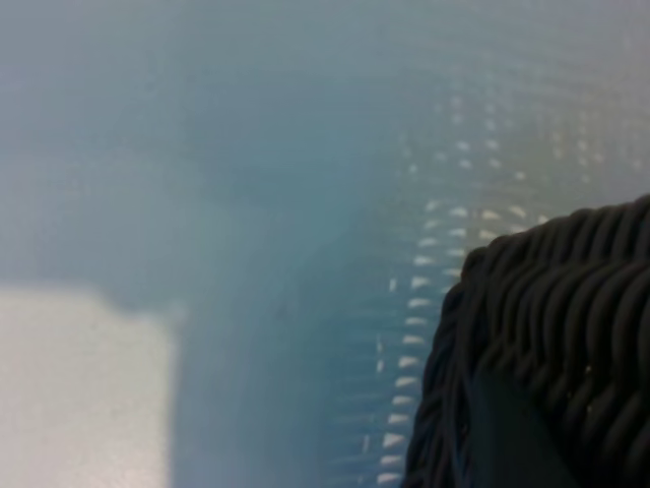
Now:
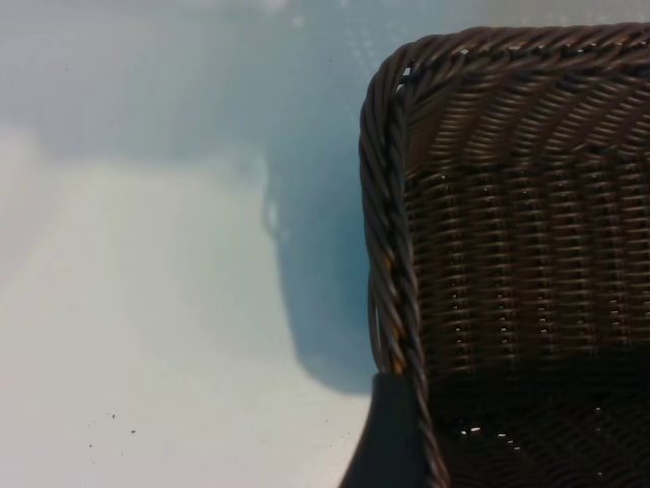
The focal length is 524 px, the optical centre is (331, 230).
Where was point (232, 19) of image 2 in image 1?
out of view
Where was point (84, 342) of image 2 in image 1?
out of view
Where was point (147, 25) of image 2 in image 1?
out of view
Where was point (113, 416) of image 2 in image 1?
out of view
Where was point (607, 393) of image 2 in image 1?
out of view
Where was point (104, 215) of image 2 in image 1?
out of view
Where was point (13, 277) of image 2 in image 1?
out of view
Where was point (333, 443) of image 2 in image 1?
out of view
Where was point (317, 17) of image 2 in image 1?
out of view
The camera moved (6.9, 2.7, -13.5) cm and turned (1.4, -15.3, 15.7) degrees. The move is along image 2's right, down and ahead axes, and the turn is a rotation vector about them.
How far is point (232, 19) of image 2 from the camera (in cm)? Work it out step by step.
In image 1: out of view, so can't triangulate
Estimated depth ≈ 43.0 cm
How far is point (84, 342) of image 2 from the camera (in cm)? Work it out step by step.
In image 1: out of view, so can't triangulate
Estimated depth ≈ 38.3 cm
